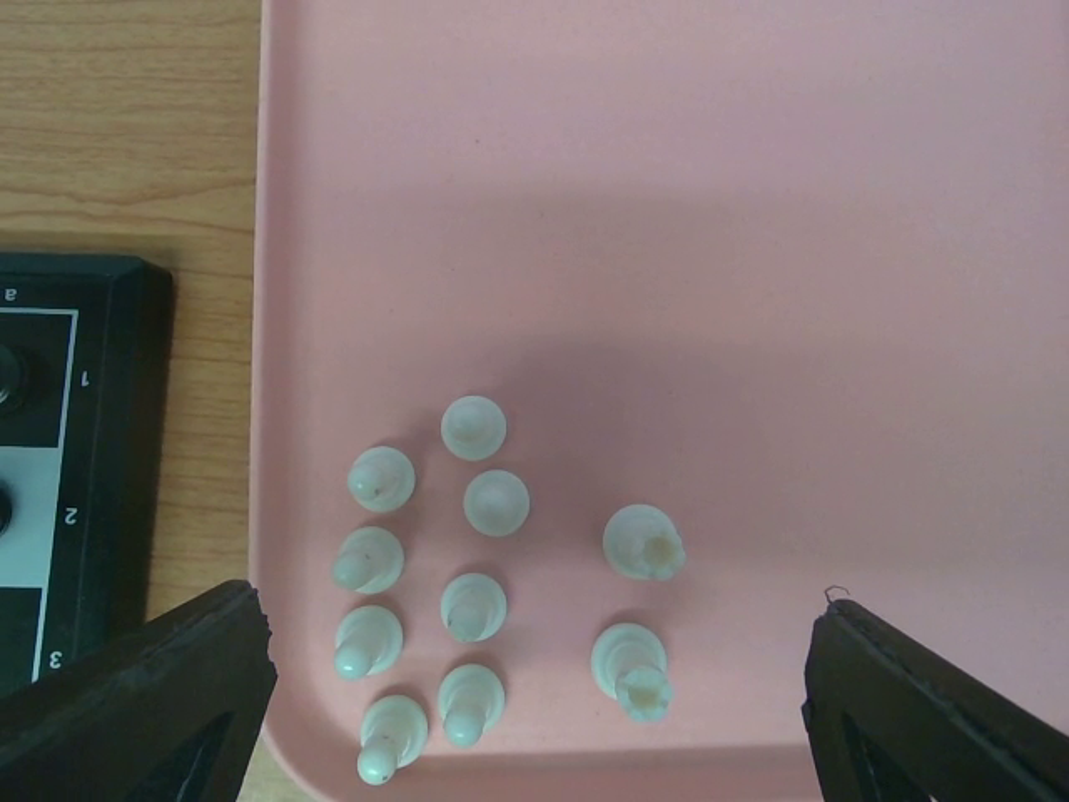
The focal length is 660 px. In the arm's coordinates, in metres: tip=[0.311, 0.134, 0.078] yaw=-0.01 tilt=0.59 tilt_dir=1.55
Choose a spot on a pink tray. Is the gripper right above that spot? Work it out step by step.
Pink tray: at (740, 249)
Going straight down, the gripper lands at: (542, 575)
Gap right in the image ≈ 0.051 m
Gap up in the image ≈ 0.083 m
Image right, in the arm's axes = (cos(yaw), sin(yaw)) = (cos(-0.01), sin(-0.01)) = (1.000, -0.010)
Image up, in the arm's axes = (-sin(yaw), cos(yaw)) = (0.010, 1.000)
Move = gap right · image right + gap up · image up = 0.051 · (1.000, -0.010) + 0.083 · (0.010, 1.000) = (0.052, 0.082) m
Goal = tip + move = (0.311, 0.134) + (0.052, 0.082) = (0.363, 0.216) m
Length of the move = √(0.052² + 0.082²) = 0.097 m
Lined up (within 0.02 m)? 0.097 ≥ 0.02, so no
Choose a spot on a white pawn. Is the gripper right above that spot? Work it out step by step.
White pawn: at (395, 727)
Going straight down, the gripper lands at: (542, 575)
Gap right in the image ≈ -0.034 m
Gap up in the image ≈ -0.034 m
Image right, in the arm's axes = (cos(yaw), sin(yaw)) = (cos(-0.01), sin(-0.01)) = (1.000, -0.010)
Image up, in the arm's axes = (-sin(yaw), cos(yaw)) = (0.010, 1.000)
Move = gap right · image right + gap up · image up = -0.034 · (1.000, -0.010) + (-0.034) · (0.010, 1.000) = (-0.034, -0.034) m
Goal = tip + move = (0.311, 0.134) + (-0.034, -0.034) = (0.277, 0.100) m
Length of the move = √((-0.034)² + (-0.034)²) = 0.048 m
Lined up (within 0.02 m)? 0.048 ≥ 0.02, so no
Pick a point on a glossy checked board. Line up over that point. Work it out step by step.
Glossy checked board: at (84, 318)
Going straight down, the gripper lands at: (542, 575)
Gap right in the image ≈ -0.109 m
Gap up in the image ≈ 0.060 m
Image right, in the arm's axes = (cos(yaw), sin(yaw)) = (cos(-0.01), sin(-0.01)) = (1.000, -0.010)
Image up, in the arm's axes = (-sin(yaw), cos(yaw)) = (0.010, 1.000)
Move = gap right · image right + gap up · image up = -0.109 · (1.000, -0.010) + 0.060 · (0.010, 1.000) = (-0.108, 0.061) m
Goal = tip + move = (0.311, 0.134) + (-0.108, 0.061) = (0.203, 0.195) m
Length of the move = √((-0.108)² + 0.061²) = 0.124 m
Lined up before the move (within 0.02 m)? 0.124 ≥ 0.02, so no
